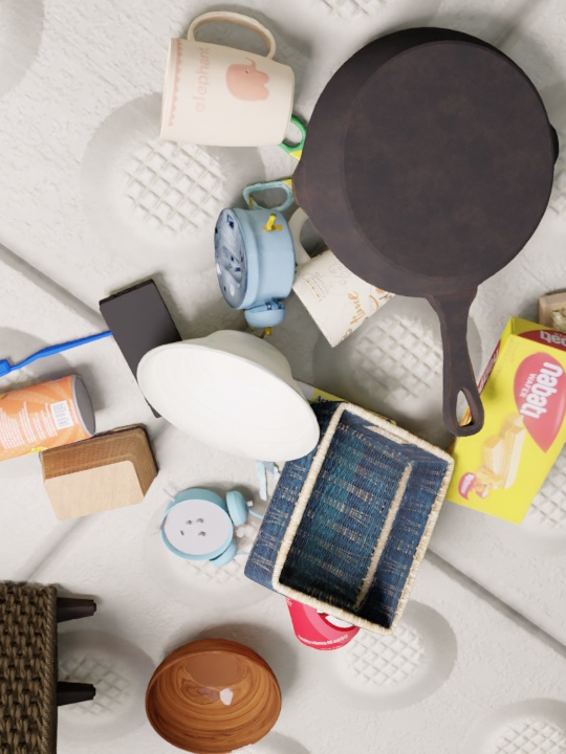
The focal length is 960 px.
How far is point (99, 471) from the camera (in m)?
0.919
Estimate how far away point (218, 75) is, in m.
0.754
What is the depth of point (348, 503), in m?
0.887
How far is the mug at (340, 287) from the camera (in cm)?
87.0
